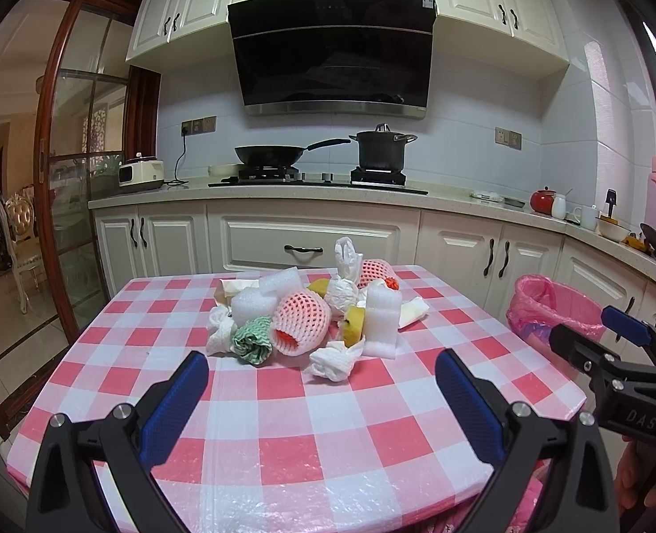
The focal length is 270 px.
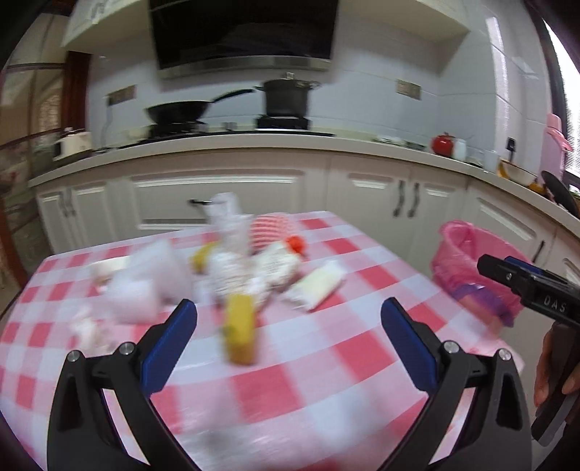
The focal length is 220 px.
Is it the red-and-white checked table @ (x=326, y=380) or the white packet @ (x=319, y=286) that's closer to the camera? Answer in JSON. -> {"value": "red-and-white checked table"}
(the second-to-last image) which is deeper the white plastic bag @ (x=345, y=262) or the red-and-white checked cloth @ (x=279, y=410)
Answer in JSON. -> {"value": "white plastic bag"}
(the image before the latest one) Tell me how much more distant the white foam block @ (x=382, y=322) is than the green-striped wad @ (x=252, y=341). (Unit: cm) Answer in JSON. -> {"value_cm": 5.2}
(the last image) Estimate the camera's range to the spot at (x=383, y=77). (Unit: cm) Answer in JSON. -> {"value_cm": 93.9}
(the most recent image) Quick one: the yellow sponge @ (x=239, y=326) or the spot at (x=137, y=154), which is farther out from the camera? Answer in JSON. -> {"value": "spot at (x=137, y=154)"}
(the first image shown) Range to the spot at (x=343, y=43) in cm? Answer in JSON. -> {"value_cm": 91.1}
